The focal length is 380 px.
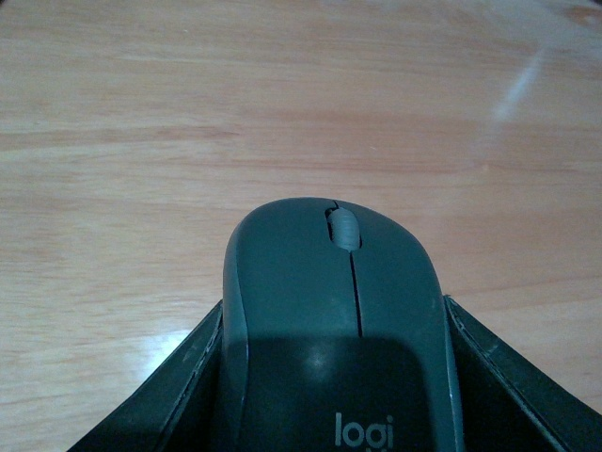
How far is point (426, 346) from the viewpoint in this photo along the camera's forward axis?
0.080 m

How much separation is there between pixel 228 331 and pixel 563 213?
17.4cm

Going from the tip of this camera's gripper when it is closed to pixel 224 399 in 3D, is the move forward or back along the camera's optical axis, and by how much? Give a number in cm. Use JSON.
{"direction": "back", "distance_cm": 2.6}

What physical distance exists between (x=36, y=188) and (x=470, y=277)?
0.162m

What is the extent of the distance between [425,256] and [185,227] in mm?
82

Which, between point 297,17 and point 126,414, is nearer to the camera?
point 126,414

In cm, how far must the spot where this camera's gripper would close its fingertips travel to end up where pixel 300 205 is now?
3.1

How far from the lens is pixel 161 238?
0.129 m

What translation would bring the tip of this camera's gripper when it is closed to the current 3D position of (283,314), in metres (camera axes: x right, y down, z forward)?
(-0.012, -0.005, -0.021)

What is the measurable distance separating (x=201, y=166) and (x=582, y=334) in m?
0.157

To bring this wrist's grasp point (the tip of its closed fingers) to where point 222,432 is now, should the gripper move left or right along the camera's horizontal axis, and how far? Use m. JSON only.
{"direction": "left", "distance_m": 0.023}

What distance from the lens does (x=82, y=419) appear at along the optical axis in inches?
3.69

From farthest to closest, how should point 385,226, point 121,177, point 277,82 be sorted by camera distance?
point 277,82 > point 121,177 > point 385,226

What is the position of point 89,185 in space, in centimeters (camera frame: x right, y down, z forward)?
(-7.8, -1.7, 13.8)

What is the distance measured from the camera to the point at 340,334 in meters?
0.078

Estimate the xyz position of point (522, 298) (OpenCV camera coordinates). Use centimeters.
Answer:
(8.3, 2.6, 13.9)

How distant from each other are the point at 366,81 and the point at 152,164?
0.134 m

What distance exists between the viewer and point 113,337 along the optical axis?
107 millimetres

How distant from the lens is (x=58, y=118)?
0.515ft

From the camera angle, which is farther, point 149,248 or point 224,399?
point 149,248

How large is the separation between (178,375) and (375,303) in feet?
0.142

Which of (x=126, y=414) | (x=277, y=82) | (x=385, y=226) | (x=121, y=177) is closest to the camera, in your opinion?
(x=126, y=414)

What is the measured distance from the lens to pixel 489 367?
0.240 feet

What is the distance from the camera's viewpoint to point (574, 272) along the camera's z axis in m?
0.153

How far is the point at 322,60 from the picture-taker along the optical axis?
22.3 centimetres

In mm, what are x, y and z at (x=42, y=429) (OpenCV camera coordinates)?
(-63, 49, 91)

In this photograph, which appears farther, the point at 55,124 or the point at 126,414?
the point at 55,124
